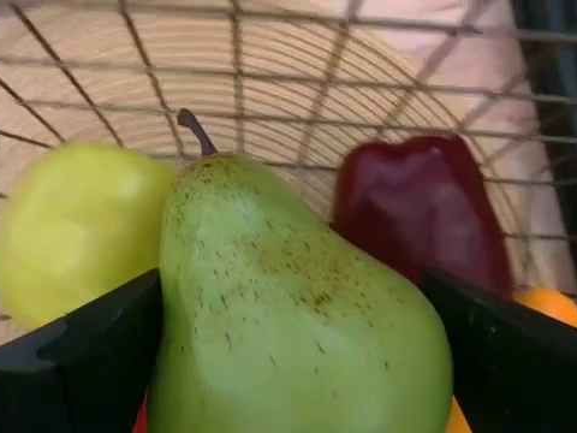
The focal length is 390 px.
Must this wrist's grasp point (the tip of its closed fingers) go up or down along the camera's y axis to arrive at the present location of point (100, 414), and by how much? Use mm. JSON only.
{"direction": "down", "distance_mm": 18}

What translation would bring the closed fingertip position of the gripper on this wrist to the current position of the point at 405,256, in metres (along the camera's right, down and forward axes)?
(0.037, -0.005, 0.025)

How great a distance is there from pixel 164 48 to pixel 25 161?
0.088 m

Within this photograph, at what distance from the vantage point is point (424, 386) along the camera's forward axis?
71 mm

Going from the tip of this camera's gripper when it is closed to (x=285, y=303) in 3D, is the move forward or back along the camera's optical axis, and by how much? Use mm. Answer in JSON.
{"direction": "back", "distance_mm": 37}

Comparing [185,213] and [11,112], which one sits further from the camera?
[11,112]

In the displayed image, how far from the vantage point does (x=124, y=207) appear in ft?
0.390

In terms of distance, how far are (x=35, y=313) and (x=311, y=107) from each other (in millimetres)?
148

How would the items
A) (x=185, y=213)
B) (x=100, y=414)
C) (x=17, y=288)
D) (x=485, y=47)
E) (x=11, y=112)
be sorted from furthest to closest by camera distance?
(x=485, y=47) > (x=11, y=112) > (x=17, y=288) > (x=185, y=213) > (x=100, y=414)

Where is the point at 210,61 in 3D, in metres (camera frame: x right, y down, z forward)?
(-0.039, -0.077, 0.192)

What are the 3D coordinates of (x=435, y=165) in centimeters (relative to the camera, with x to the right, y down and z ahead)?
(5.1, -1.8, 14.1)

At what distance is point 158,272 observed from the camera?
0.102m

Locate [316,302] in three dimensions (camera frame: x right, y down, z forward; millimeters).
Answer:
(5, 16, 73)

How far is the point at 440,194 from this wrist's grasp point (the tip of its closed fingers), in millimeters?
64

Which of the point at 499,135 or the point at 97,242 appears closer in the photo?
the point at 97,242

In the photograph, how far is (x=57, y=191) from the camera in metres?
0.116

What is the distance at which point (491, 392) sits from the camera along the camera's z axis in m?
0.080

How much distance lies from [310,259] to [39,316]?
9.2cm

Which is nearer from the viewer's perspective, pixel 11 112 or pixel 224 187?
pixel 224 187

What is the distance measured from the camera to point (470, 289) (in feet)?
0.302

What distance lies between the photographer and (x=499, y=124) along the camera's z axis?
208 millimetres

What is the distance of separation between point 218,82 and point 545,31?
6.47 inches

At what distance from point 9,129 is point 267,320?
185 millimetres

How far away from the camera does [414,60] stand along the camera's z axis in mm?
203

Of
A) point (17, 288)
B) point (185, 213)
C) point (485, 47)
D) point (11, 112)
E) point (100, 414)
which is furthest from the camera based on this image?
point (485, 47)

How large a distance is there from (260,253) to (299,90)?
5.34 inches

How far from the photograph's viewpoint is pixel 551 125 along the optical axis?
0.680 feet
